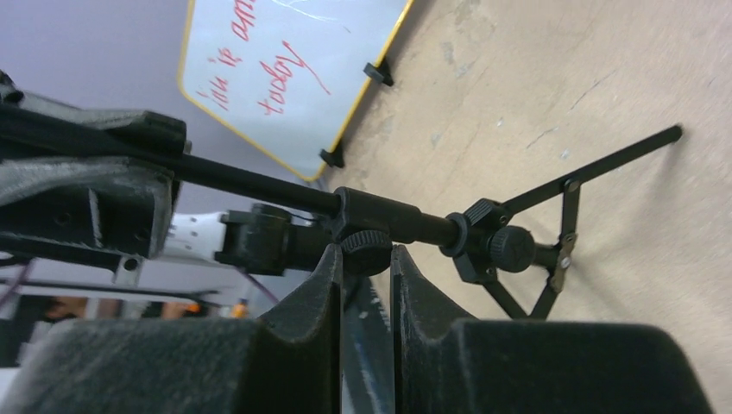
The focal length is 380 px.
the tripod leg seen at [666, 137] left or right of hand = Right.
forward gripper travel left to the tripod leg seen at [666, 137] = 2.6 inches.
